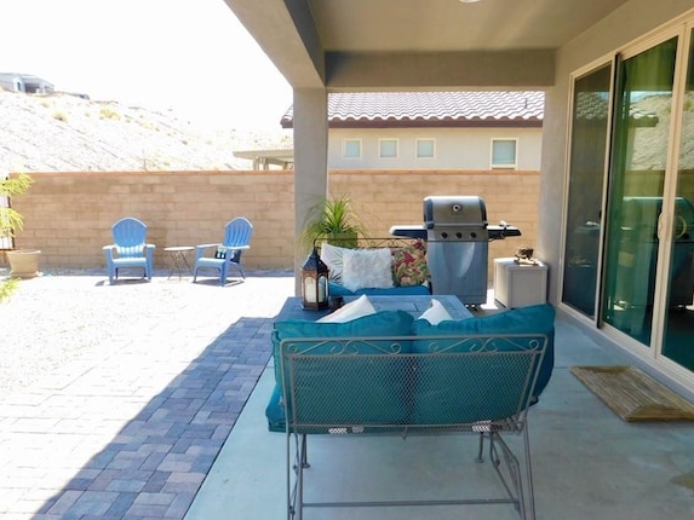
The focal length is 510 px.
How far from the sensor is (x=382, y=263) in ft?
14.8

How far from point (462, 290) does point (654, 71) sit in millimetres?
2512

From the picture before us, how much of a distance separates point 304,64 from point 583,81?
8.54 feet

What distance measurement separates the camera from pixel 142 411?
3.05 m

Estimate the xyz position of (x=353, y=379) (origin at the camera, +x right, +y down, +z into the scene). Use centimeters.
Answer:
(2, 44, 186)

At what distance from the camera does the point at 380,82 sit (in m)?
5.40

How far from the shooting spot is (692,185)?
317 cm

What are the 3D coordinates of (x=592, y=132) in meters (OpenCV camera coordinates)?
(2.17, -1.13, 4.53)

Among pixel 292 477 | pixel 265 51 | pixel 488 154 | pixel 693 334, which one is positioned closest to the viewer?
pixel 292 477

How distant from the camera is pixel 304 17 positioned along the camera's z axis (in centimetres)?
360

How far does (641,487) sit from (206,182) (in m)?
6.92

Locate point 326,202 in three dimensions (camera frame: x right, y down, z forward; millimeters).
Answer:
(-226, -624, 5491)

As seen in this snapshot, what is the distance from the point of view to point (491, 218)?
24.4 feet

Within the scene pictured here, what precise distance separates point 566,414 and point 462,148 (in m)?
7.29

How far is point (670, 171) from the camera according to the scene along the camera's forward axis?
3.33 meters

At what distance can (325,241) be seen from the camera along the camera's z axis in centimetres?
510

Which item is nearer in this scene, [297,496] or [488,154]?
[297,496]

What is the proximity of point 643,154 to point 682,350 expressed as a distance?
1405mm

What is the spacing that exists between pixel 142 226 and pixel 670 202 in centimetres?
659

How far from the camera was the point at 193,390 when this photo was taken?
3370 millimetres

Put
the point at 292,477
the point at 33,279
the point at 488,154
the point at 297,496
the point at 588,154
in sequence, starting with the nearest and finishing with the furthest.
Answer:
the point at 297,496 → the point at 292,477 → the point at 588,154 → the point at 33,279 → the point at 488,154

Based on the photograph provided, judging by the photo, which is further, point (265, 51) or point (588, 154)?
point (588, 154)

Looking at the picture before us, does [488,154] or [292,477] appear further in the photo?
[488,154]
